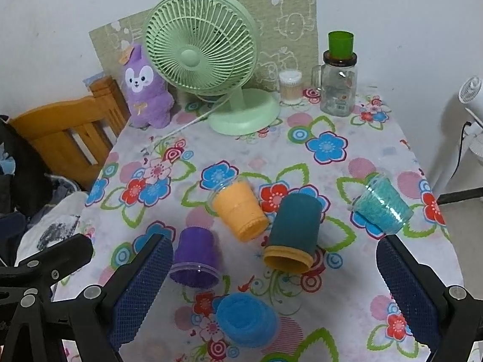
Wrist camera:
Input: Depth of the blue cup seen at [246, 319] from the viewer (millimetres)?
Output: 242 millimetres
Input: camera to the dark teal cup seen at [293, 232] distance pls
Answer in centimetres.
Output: 33.6 centimetres
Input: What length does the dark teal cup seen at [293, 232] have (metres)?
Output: 0.118 metres
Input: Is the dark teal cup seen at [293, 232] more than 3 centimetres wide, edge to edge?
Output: yes
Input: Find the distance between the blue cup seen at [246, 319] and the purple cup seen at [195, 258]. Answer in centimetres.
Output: 10.8 centimetres
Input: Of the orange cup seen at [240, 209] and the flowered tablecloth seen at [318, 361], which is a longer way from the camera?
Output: the orange cup
